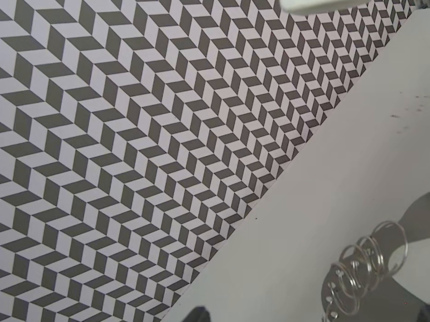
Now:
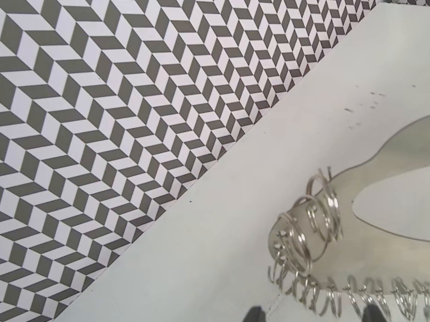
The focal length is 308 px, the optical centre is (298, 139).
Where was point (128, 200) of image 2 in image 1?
[202, 221]
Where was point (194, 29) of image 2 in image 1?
[246, 63]
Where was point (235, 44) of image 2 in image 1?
[282, 70]
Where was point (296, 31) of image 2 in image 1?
[336, 51]
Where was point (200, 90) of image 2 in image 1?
[255, 116]
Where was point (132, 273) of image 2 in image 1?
[211, 287]
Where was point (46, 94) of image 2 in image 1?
[135, 134]
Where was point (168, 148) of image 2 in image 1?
[232, 171]
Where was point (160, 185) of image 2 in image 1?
[228, 205]
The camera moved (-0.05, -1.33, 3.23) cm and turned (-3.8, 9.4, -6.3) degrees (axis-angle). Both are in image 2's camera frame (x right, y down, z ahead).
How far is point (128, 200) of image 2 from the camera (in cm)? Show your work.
Match in image 1: (202, 221)
Lens distortion: small, but non-square pixels can throw off triangulation
Estimated depth ~ 47.9 cm
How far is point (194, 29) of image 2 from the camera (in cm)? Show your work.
Match in image 1: (246, 63)
Lens distortion: small, but non-square pixels can throw off triangulation
Estimated depth ~ 45.3 cm
